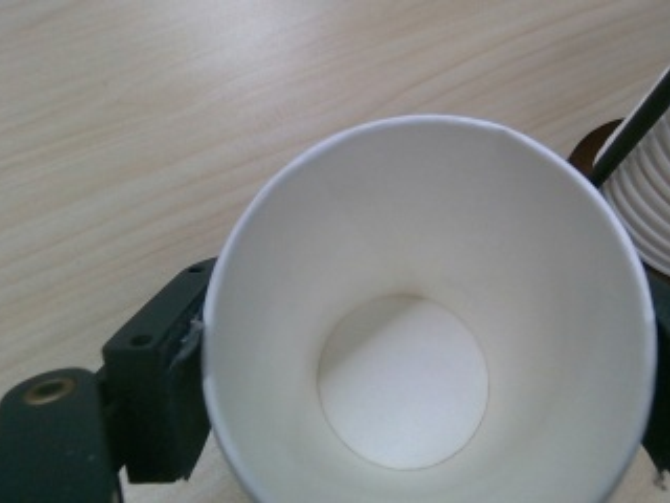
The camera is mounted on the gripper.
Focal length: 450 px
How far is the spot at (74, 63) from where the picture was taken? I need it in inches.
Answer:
8.1 in
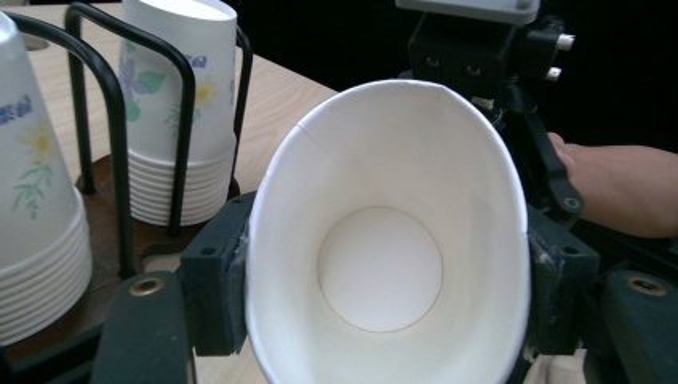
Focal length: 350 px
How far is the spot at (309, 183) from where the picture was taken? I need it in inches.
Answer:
3.7 in
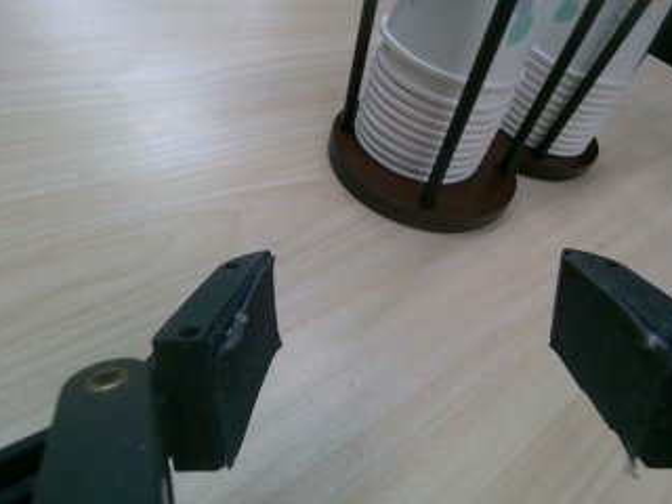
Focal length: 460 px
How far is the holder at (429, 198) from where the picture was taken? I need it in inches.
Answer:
8.4 in
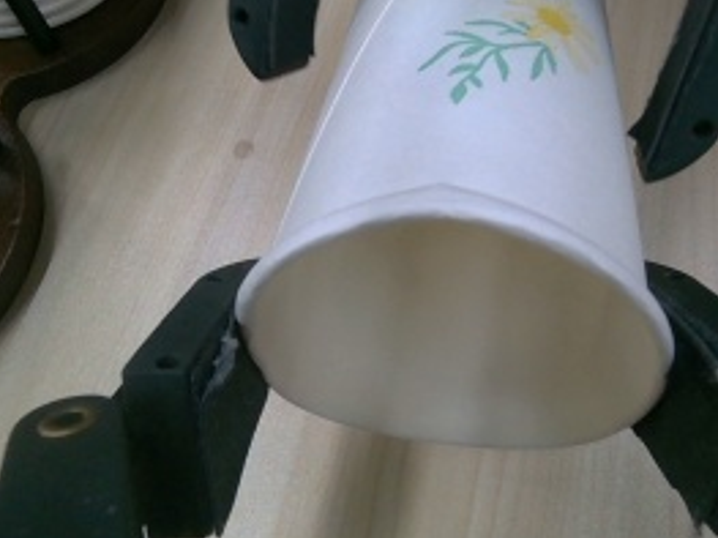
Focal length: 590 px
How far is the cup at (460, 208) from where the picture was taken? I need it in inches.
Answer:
2.2 in
